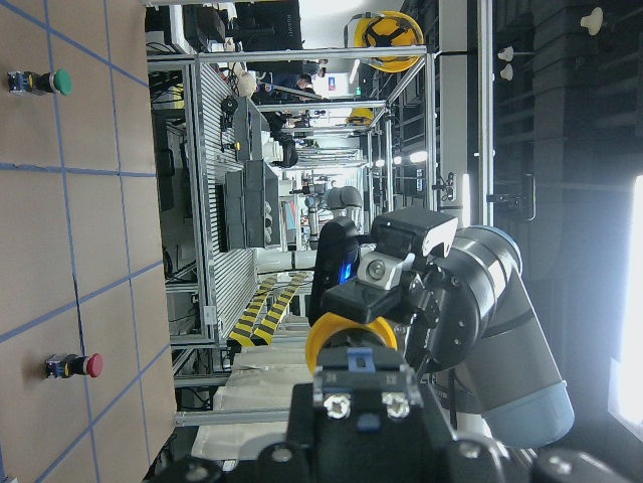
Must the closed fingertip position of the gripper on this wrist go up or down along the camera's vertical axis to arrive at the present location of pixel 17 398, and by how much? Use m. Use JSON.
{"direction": "down", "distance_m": 0.169}

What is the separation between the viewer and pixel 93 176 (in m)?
0.934

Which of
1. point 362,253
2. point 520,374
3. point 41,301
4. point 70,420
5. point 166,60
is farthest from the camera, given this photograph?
point 166,60

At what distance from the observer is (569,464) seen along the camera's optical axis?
10.4 centimetres

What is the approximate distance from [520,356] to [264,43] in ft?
7.806

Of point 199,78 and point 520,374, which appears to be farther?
point 199,78

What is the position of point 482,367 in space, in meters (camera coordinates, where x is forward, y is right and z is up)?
(0.396, 0.135, -0.106)

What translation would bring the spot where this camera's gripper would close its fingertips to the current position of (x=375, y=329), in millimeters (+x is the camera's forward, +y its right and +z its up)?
(27, 8, 23)

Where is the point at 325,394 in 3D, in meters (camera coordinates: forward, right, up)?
(0.127, 0.000, -0.041)

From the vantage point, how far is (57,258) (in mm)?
793

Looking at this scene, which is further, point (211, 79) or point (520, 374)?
point (211, 79)

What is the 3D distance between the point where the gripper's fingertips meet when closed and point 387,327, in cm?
3.9

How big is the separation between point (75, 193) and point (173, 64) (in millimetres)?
1148

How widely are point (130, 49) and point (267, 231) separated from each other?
1145 mm

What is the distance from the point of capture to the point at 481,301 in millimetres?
290

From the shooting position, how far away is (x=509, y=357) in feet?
1.276

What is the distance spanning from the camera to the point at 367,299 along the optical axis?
7.26 inches

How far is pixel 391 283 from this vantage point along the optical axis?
0.194 metres

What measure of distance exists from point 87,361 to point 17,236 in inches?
8.66

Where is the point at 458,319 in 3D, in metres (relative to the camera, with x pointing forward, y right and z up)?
(0.282, 0.081, -0.046)

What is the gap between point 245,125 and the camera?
95.23 inches

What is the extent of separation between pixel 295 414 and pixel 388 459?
0.091 ft

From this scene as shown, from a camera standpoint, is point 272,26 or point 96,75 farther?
point 272,26

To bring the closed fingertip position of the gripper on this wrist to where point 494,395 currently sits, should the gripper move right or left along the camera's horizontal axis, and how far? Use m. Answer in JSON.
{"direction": "right", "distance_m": 0.131}

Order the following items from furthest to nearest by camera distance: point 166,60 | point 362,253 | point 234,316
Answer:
point 234,316 → point 166,60 → point 362,253

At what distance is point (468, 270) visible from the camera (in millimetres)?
298

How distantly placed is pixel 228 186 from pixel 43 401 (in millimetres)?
1465
